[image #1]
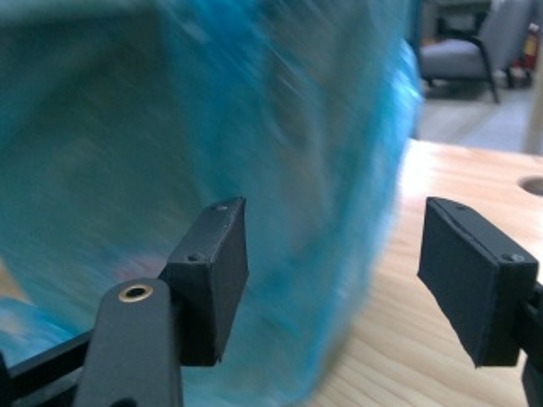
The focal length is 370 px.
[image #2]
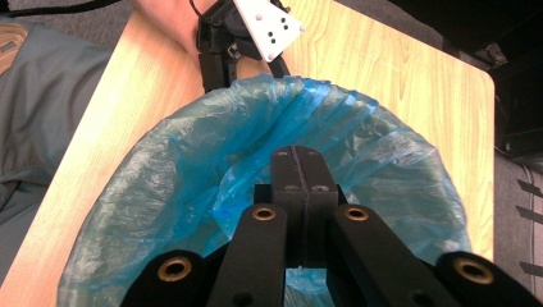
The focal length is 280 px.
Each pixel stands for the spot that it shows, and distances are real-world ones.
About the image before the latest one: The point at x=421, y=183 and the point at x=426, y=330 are 21 centimetres apart.
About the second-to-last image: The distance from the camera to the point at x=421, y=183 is 40 centimetres.
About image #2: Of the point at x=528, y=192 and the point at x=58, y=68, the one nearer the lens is the point at x=58, y=68.
